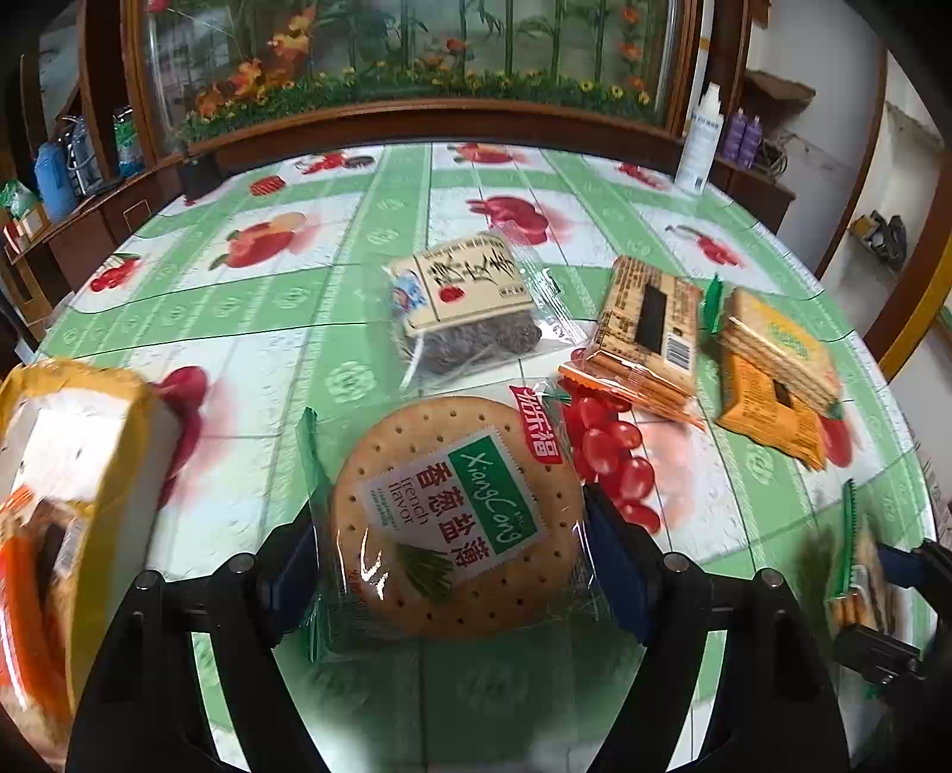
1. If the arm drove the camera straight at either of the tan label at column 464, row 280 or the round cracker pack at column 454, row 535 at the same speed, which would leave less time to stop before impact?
the round cracker pack
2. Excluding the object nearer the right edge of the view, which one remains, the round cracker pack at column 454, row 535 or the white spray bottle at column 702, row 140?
the round cracker pack
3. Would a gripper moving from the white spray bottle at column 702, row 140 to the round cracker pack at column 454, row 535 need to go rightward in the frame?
no
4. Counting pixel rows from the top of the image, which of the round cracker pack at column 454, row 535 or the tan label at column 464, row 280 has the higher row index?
the round cracker pack
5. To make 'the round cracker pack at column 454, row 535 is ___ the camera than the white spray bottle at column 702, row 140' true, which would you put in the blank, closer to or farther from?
closer to
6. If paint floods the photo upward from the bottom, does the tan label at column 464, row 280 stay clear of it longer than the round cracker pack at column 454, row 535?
yes
